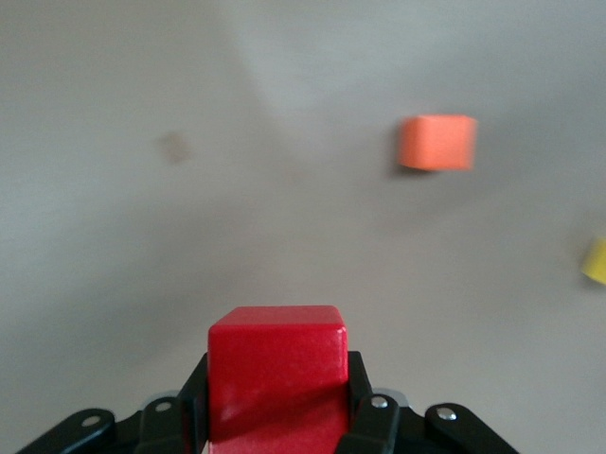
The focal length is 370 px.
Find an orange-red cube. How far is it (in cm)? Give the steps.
Position in the image: (436, 142)
Endpoints: (437, 115), (437, 169)
Span in pixels = 169 - 115 = 54 px
Actual span ~ 5.0 cm
Depth = focal length * actual span / span in pixels = 370 * 5.0 / 54 = 34.3 cm
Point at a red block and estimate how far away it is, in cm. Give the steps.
Position in the image: (276, 358)
Endpoints: (208, 380), (347, 380)
Span in pixels = 347 - 208 = 139 px
Actual span ~ 5.0 cm
Depth = focal length * actual span / span in pixels = 370 * 5.0 / 139 = 13.3 cm
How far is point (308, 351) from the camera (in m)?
0.13
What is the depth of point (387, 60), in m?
0.36
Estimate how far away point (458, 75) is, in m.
0.38
